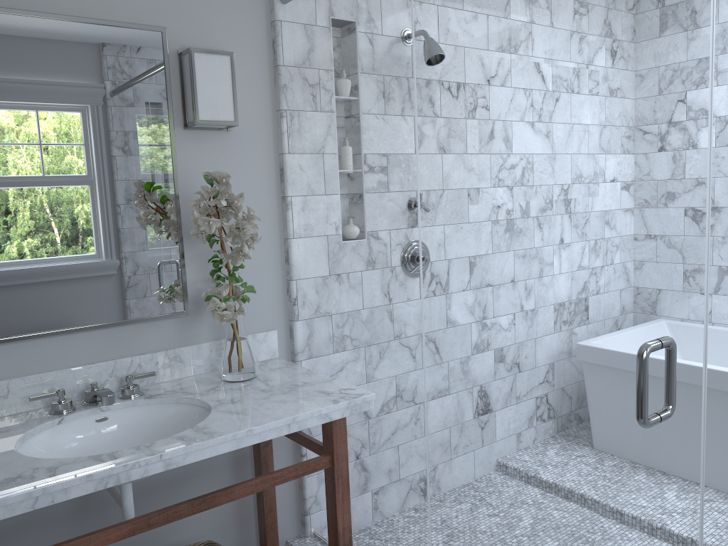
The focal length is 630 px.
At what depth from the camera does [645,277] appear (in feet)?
16.5

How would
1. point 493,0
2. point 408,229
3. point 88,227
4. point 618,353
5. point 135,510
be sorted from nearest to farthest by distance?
1. point 88,227
2. point 135,510
3. point 618,353
4. point 408,229
5. point 493,0

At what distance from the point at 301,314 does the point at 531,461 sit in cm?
236

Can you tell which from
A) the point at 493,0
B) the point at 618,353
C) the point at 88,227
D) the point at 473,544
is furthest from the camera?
the point at 493,0

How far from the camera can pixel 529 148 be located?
5159mm

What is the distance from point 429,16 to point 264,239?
3.89m

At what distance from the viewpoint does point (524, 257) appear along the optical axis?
15.7 feet

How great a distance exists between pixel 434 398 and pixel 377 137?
2.24m

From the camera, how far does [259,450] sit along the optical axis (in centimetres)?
235

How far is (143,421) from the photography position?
2014 mm

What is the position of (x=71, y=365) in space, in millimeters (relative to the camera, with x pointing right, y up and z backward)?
(-941, -296, -2029)

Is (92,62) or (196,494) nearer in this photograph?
(92,62)

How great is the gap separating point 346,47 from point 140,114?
13.0 ft

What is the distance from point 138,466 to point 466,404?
3059mm

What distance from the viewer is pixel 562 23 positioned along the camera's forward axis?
555 cm

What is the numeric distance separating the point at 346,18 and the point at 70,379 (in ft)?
15.1

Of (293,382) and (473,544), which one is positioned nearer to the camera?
(293,382)

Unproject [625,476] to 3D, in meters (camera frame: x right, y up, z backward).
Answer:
(1.58, -1.23, -3.81)

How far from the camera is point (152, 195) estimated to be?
83.3 inches

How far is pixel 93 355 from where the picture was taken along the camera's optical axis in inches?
81.4

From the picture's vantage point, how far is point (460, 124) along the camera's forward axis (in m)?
5.19

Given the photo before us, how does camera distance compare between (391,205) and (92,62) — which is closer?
(92,62)

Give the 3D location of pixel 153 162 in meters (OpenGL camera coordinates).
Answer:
(-0.71, 0.37, -2.11)
